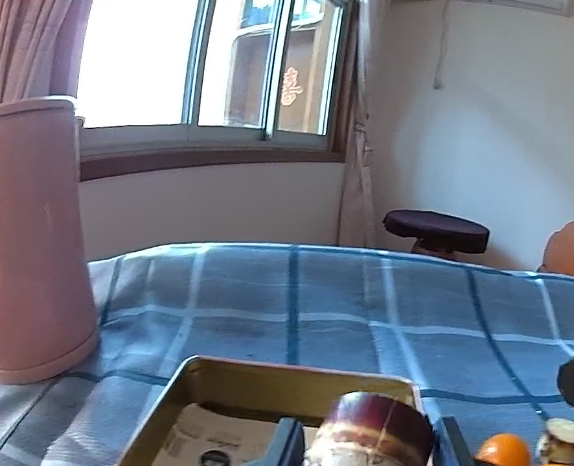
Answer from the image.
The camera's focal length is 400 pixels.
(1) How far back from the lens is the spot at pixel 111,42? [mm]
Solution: 1089mm.
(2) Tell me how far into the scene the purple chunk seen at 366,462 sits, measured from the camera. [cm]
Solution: 8.0cm.
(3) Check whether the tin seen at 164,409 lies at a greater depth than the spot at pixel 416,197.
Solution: No.
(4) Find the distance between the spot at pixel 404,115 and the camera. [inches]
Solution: 97.8in.
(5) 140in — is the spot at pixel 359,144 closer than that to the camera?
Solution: Yes.
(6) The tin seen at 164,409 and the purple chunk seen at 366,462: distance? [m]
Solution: 0.158m.
